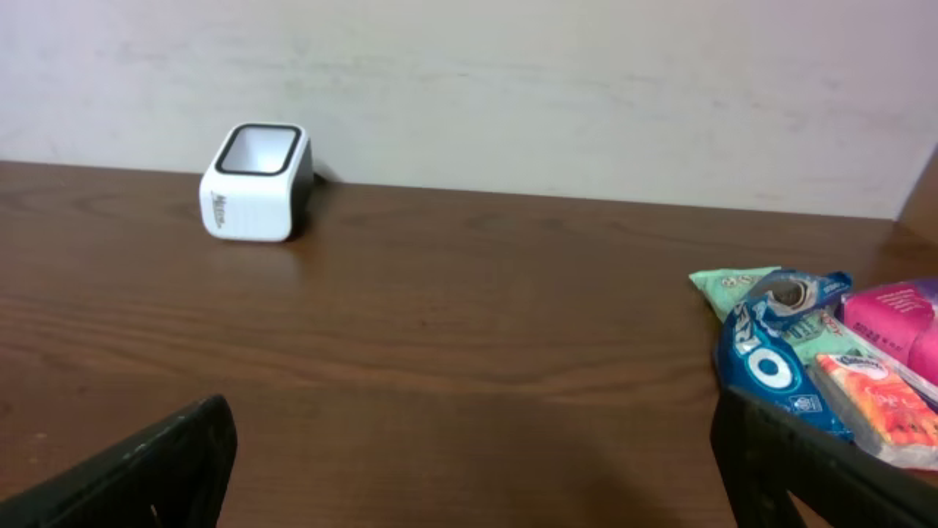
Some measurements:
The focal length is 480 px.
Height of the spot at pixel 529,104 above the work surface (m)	0.11
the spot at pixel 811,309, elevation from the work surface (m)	0.05
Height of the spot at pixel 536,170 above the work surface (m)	0.03
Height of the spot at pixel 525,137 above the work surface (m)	0.07
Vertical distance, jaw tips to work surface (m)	0.16
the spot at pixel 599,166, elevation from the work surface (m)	0.04
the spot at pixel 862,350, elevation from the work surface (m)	0.03
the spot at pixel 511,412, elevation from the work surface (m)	0.00
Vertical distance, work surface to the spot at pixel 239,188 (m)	0.06
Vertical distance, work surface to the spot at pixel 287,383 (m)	0.00
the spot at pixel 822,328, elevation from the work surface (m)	0.03
